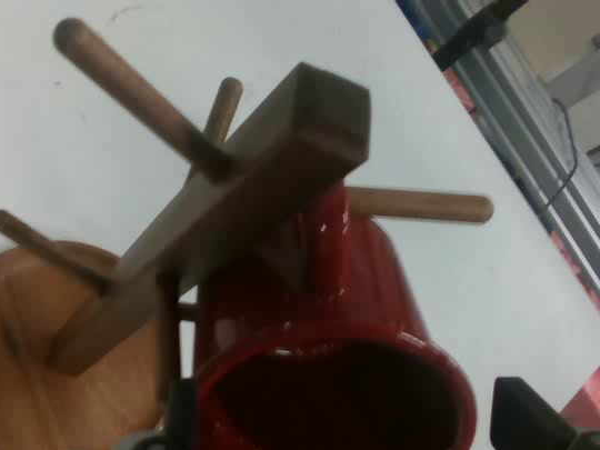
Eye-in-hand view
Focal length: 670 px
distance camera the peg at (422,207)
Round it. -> It's 21 centimetres away.
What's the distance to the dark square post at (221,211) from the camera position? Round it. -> The camera is 21 centimetres from the dark square post at (221,211).
